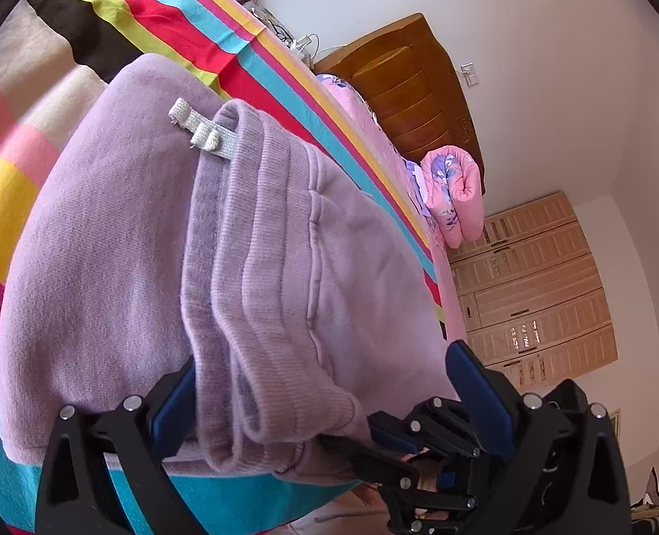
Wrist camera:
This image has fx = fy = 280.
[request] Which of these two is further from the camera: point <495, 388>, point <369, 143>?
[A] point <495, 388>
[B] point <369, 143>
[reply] [B] point <369, 143>
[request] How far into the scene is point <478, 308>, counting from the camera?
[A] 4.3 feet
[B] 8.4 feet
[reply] [B] 8.4 feet
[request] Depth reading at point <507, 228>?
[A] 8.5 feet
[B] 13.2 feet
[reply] [A] 8.5 feet
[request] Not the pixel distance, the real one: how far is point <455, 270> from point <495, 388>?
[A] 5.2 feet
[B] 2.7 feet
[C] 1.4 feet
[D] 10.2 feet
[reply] [D] 10.2 feet
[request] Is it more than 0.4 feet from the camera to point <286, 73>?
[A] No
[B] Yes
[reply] [B] Yes
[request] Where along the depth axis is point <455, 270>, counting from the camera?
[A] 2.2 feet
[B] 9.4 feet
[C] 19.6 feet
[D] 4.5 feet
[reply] [B] 9.4 feet
